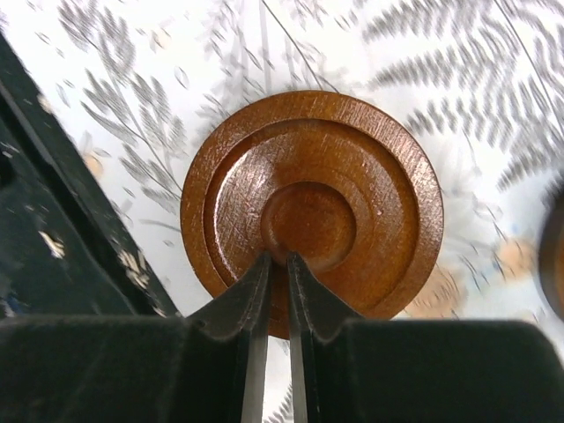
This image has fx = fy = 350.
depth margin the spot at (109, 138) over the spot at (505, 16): 1.3 inches.
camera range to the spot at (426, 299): 6.2 inches.
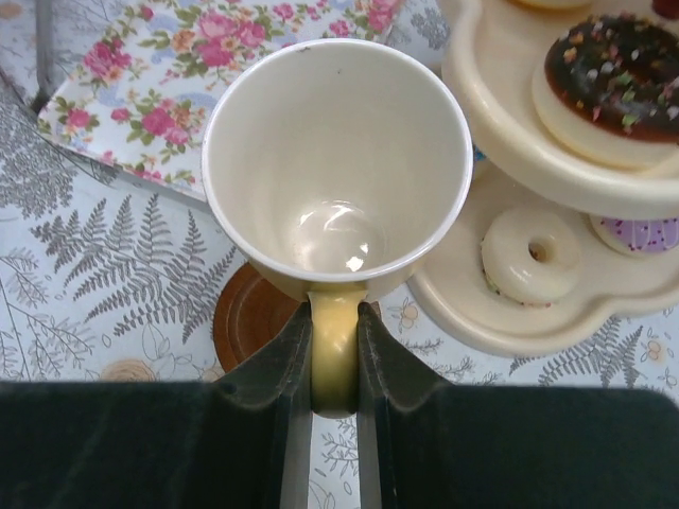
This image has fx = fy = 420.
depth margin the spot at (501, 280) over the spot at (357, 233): 3.5 inches.
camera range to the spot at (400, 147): 6.2 inches.
